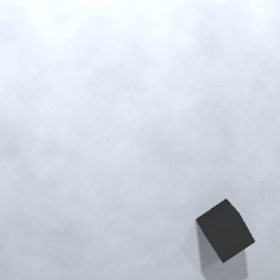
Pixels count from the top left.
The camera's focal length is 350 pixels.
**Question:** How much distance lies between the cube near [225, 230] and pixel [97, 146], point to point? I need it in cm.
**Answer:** 13.4

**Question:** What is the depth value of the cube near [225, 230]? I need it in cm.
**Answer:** 28.7

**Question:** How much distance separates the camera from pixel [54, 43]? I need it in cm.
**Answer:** 27.9

